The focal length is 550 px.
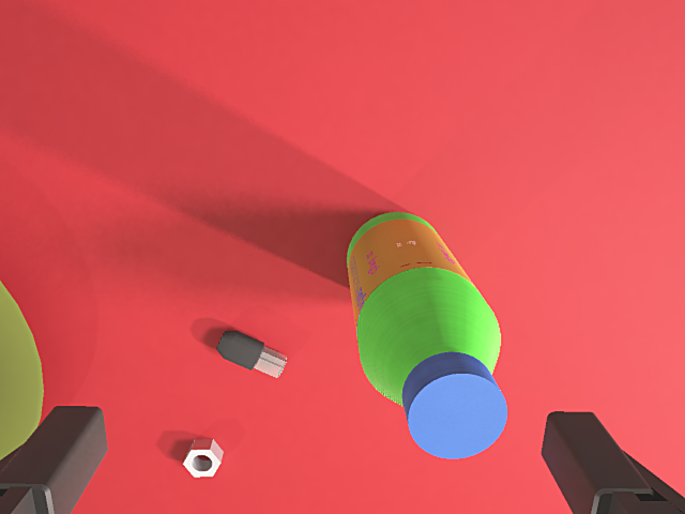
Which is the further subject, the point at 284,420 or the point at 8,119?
the point at 284,420

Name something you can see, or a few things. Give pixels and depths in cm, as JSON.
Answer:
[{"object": "nut", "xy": [199, 464], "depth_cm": 33.7}, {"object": "bottle", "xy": [426, 335], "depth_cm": 18.3}, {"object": "plug", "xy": [250, 353], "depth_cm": 30.6}]

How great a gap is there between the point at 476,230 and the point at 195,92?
16.2 centimetres

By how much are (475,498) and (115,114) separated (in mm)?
313

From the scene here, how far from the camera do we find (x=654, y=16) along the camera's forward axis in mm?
268

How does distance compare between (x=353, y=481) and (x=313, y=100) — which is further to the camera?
(x=353, y=481)

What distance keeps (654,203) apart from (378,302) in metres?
0.188

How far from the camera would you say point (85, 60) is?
0.869ft

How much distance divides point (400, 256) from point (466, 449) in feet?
0.277

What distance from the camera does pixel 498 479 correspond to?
354mm

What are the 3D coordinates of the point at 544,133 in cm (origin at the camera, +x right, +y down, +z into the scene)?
(10.4, -6.3, 28.5)

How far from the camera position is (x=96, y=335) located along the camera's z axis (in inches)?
12.26

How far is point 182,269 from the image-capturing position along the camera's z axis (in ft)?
0.986

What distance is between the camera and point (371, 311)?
0.667 ft

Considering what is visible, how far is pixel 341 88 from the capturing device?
0.274 meters

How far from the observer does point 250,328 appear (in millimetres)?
313

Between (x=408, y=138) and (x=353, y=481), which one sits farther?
(x=353, y=481)

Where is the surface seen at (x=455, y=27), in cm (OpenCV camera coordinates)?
(5.4, -11.0, 26.7)
